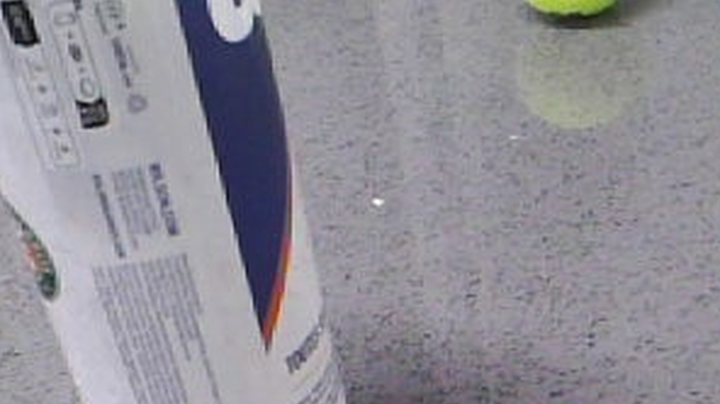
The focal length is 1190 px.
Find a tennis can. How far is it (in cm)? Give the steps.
Pixel: (137, 169)
Opposite edges: (20, 223), (283, 121)
Size in the image = √((283 − 20)² + (223 − 121)²) = 282 px
Actual size ≈ 6.6 cm
Depth = focal length × actual size / size in the image = 1190 × 6.6 / 282 = 27.9 cm
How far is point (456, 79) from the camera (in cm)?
58.9
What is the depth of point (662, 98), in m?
0.54
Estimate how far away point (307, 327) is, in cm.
32.2
